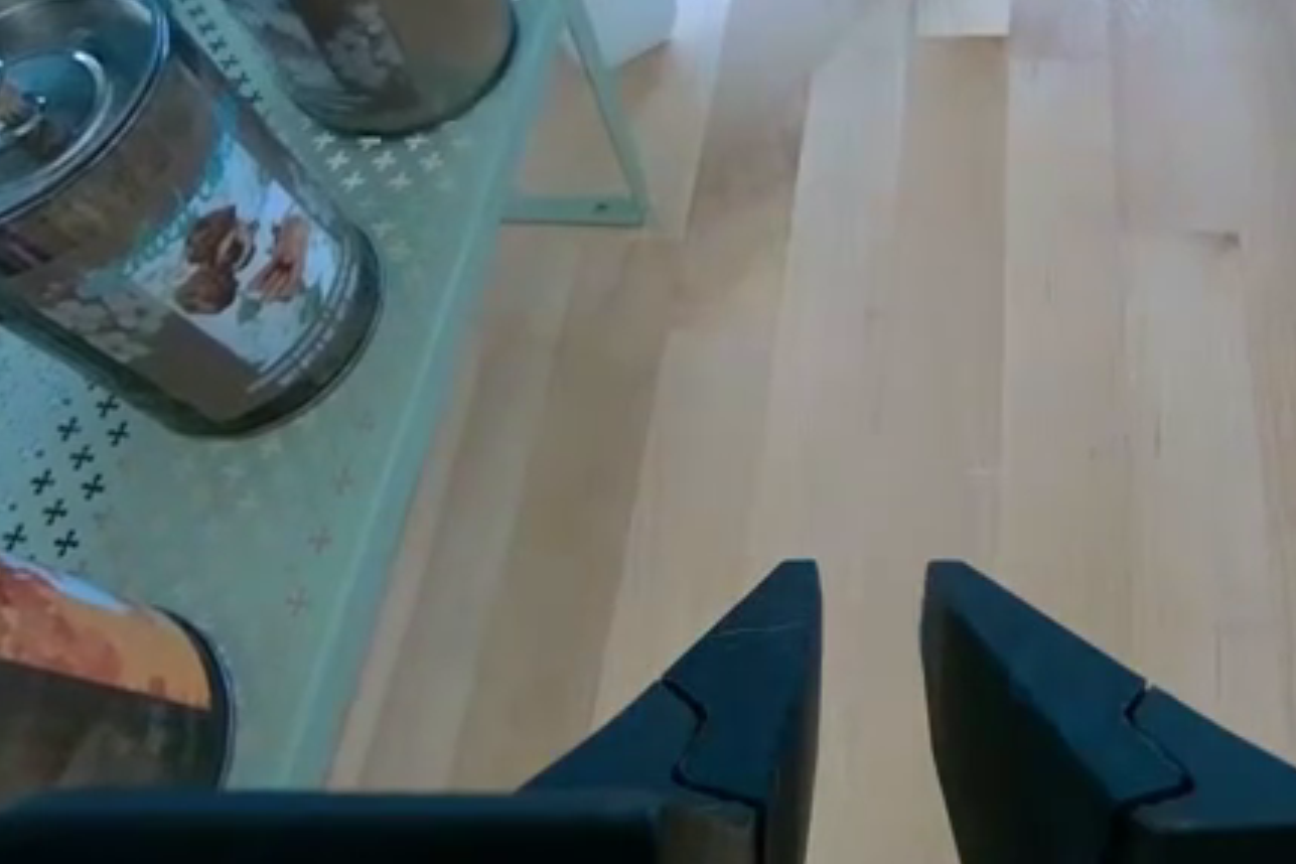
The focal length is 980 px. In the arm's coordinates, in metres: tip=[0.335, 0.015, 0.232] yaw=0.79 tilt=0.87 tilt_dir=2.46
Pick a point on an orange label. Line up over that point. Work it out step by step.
Orange label: pixel (37, 617)
Spot straight below the gripper: (900, 850)
Error right in the image ≈ -0.155 m
Error up in the image ≈ 0.021 m
Image right, in the arm's axes = (cos(yaw), sin(yaw)) = (cos(0.79), sin(0.79)) = (0.704, 0.710)
Image up, in the arm's axes = (-sin(yaw), cos(yaw)) = (-0.710, 0.704)
Move = error right * image right + error up * image up = -0.155 * (0.704, 0.710) + 0.021 * (-0.710, 0.704) = (-0.124, -0.095) m
New position = tip + move = (0.335, 0.015) + (-0.124, -0.095) = (0.211, -0.080) m
Length of the move = sqrt((-0.124)^2 + (-0.095)^2) = 0.156 m
Lined up before the move (within 0.02 m)? 0.156 >= 0.02, so no
